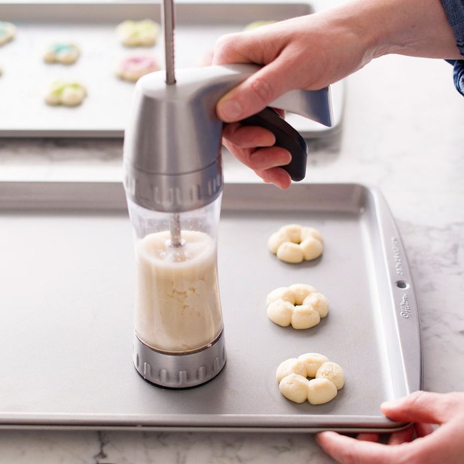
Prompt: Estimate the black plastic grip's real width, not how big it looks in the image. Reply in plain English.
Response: A gripper closing on the black plastic grip needs an opening of about 1.7 centimeters.

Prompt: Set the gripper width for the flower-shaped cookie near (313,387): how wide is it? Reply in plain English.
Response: The flower-shaped cookie near (313,387) has a width of 4.4 centimeters.

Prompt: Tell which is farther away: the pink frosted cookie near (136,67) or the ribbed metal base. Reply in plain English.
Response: When the pink frosted cookie near (136,67) and the ribbed metal base are compared by camera distance, the farther is the pink frosted cookie.

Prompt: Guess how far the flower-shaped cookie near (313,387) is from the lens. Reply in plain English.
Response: The flower-shaped cookie near (313,387) is at a depth of 68.5 centimeters.

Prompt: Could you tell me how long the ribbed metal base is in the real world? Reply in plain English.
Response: Lengthwise, the ribbed metal base comes in at around 5.8 centimeters.

